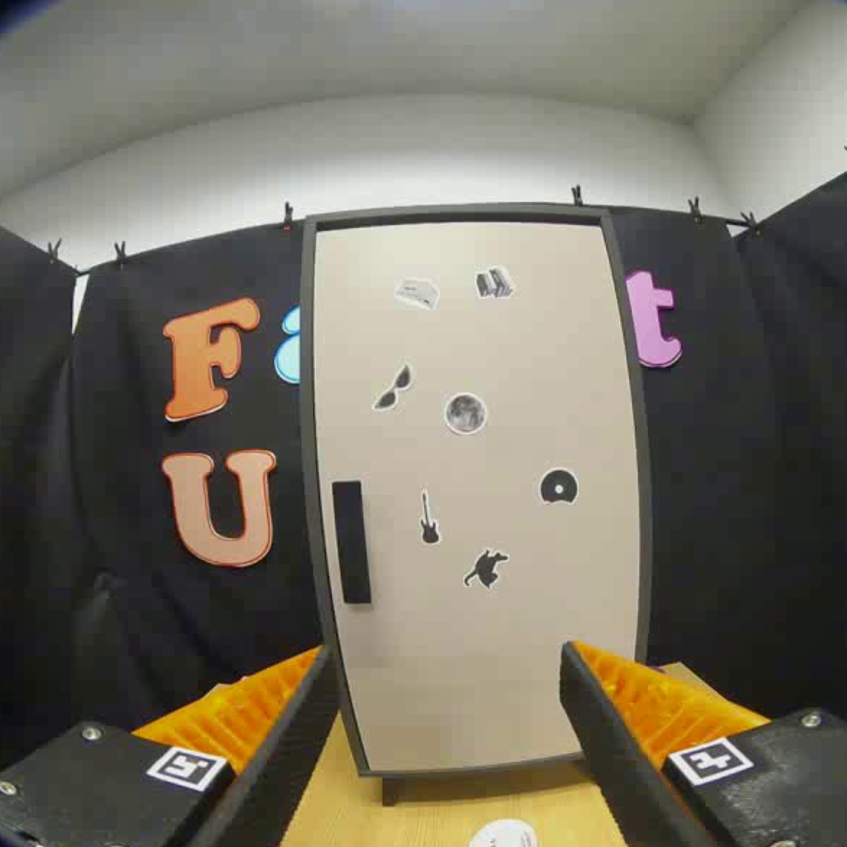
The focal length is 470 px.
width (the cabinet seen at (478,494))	34 centimetres
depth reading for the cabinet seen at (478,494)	48 centimetres
